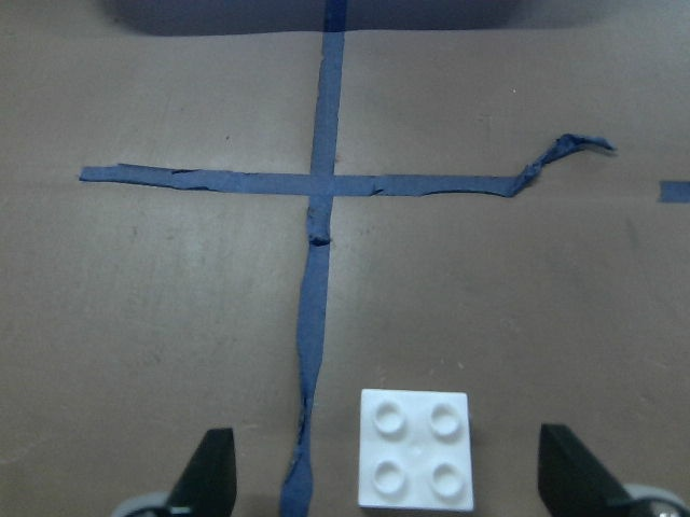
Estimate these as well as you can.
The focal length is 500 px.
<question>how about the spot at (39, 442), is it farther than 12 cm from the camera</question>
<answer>yep</answer>
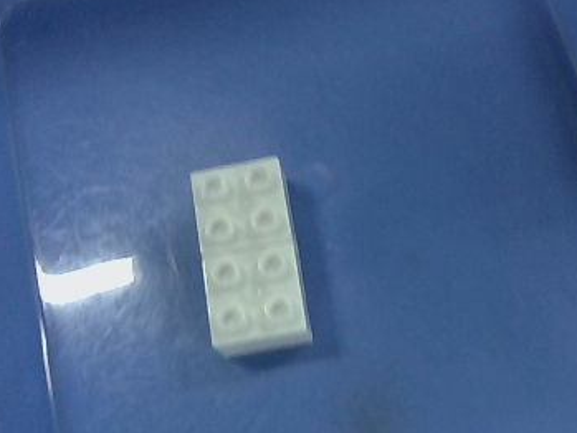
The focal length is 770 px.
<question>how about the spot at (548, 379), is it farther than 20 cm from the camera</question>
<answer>yep</answer>
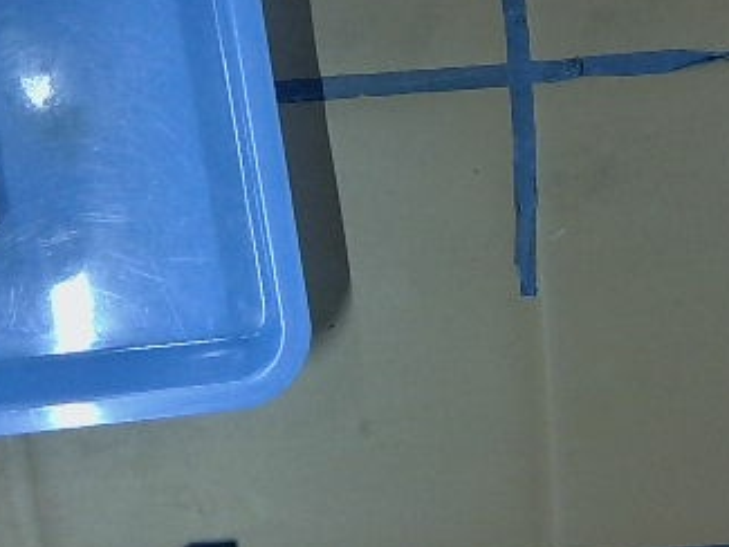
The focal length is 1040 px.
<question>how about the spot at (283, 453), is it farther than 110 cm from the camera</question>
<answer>nope</answer>
